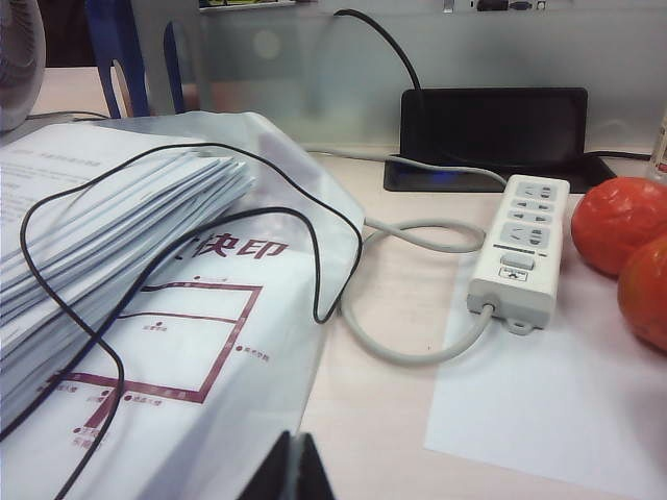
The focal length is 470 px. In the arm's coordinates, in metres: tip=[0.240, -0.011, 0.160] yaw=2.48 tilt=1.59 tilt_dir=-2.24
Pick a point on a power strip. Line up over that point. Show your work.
Power strip: pixel (515, 276)
Spot straight below the gripper: below the picture
Gap right in the picture: about 0.121 m
Gap up in the picture: about 0.214 m
Picture right, in the arm's axes = (cos(yaw), sin(yaw)) = (cos(2.48), sin(2.48)) = (-0.789, 0.614)
Picture up, in the arm's axes = (-sin(yaw), cos(yaw)) = (-0.614, -0.789)
Move = gap right * picture right + gap up * picture up = 0.121 * (-0.789, 0.614) + 0.214 * (-0.614, -0.789) = (-0.227, -0.095) m
Target = tip + move = (0.240, -0.011) + (-0.227, -0.095) = (0.013, -0.106) m
Distance to move = sqrt((-0.227)^2 + (-0.095)^2) = 0.246 m
Lined up to begin with (within 0.02 m)? 0.246 >= 0.02, so no
